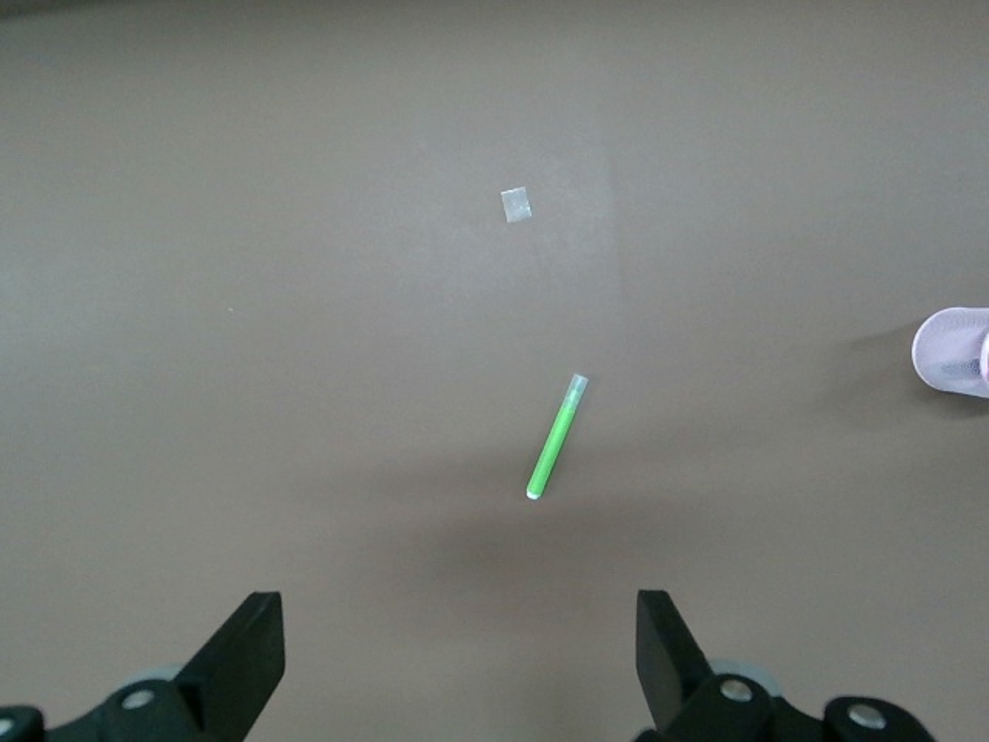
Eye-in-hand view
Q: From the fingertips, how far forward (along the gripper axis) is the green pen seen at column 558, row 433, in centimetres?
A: 42.2 centimetres in the pointing direction.
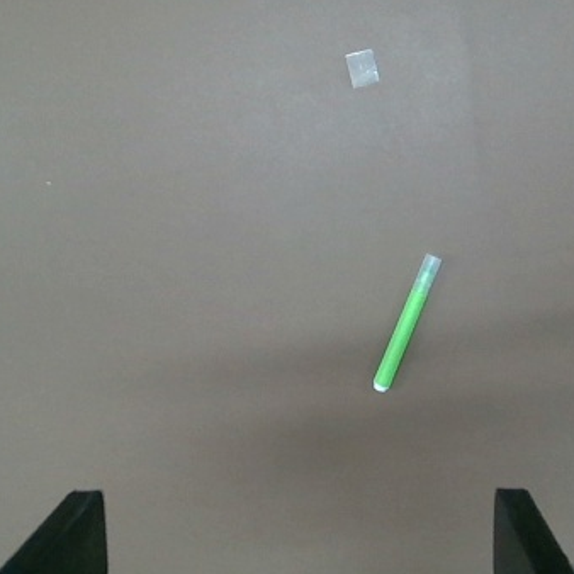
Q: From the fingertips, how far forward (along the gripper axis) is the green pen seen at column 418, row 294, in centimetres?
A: 42.2 centimetres in the pointing direction.
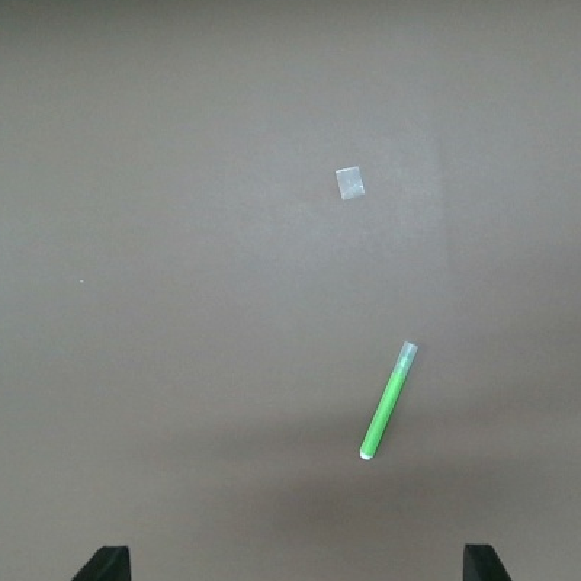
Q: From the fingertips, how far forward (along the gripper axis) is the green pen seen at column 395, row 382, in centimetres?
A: 42.1 centimetres in the pointing direction.
